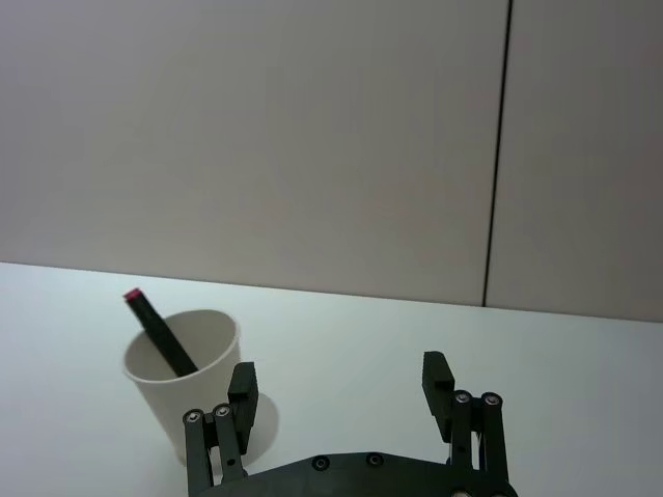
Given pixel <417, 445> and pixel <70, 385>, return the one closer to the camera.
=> Pixel <417, 445>.
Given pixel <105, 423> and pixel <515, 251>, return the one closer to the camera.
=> Pixel <105, 423>.
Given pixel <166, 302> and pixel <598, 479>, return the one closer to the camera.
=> Pixel <598, 479>.
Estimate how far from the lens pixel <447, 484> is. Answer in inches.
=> 3.7 in.
